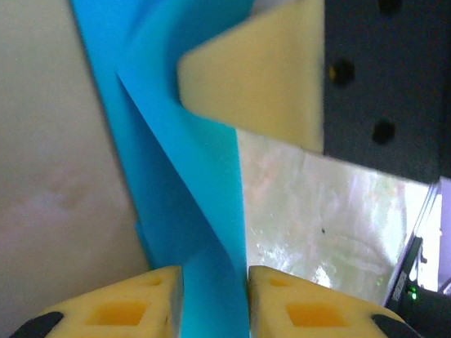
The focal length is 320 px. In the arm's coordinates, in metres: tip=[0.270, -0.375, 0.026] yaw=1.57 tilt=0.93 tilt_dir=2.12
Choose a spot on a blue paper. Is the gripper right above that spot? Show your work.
Blue paper: pixel (190, 215)
Going straight down, the gripper lands at: (196, 254)
Offset right in the picture: about 0.000 m
Offset up in the picture: about 0.013 m
Picture right, in the arm's axes = (cos(yaw), sin(yaw)) = (cos(1.57), sin(1.57)) = (0.001, 1.000)
Picture up, in the arm's axes = (-sin(yaw), cos(yaw)) = (-1.000, 0.001)
Move = offset right * picture right + offset up * picture up = 0.000 * (0.001, 1.000) + 0.013 * (-1.000, 0.001) = (-0.013, 0.000) m
Target = tip + move = (0.270, -0.375) + (-0.013, 0.000) = (0.257, -0.375) m
Length of the move = sqrt((-0.013)^2 + 0.000^2) = 0.013 m
Lined up (within 0.02 m)? 0.013 < 0.02, so yes
